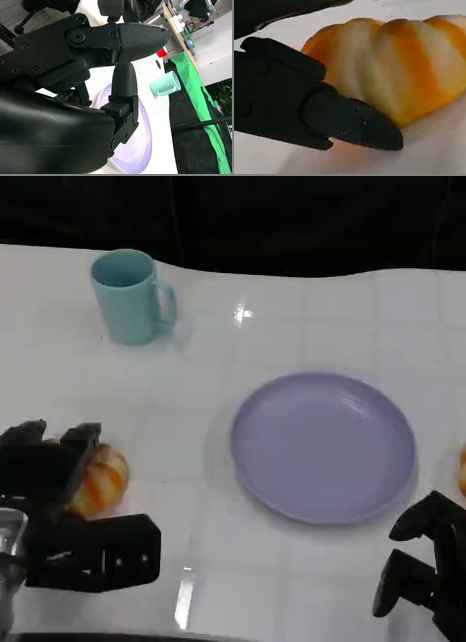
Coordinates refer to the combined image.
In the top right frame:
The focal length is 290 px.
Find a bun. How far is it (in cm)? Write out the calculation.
Position in the image: (406, 64)
Opposite edges: (392, 20), (395, 123)
Apparent span = √((395 - 392)² + (123 - 20)²) = 103 px
Actual span ≈ 5.0 cm
Distance from the camera = focal length × actual span / apparent span = 290 × 5.0 / 103 = 14.1 cm
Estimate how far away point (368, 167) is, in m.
0.134
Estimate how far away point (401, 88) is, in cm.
13.4
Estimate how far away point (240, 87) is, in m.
0.082
